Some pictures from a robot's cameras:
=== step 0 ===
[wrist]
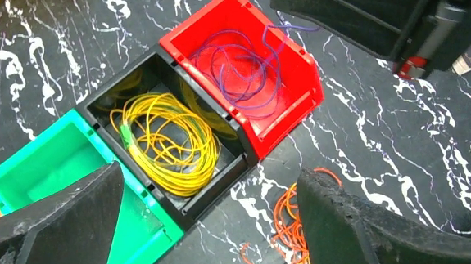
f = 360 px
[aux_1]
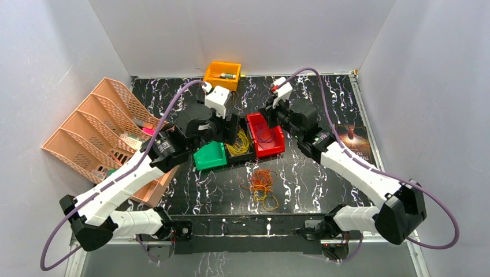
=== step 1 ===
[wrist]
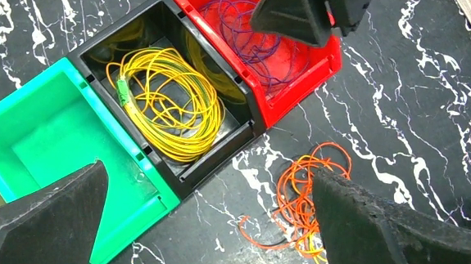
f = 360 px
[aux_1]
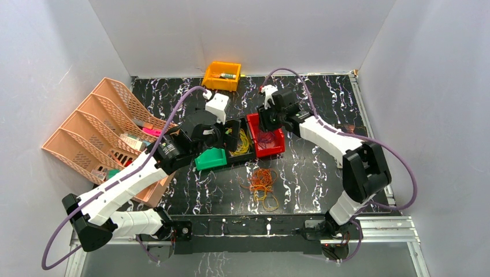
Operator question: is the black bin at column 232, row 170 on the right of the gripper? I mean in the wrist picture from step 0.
Yes

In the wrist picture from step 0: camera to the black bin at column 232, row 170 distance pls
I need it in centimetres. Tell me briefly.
About 41.0cm.

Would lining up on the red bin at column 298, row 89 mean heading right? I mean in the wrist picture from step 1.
Yes

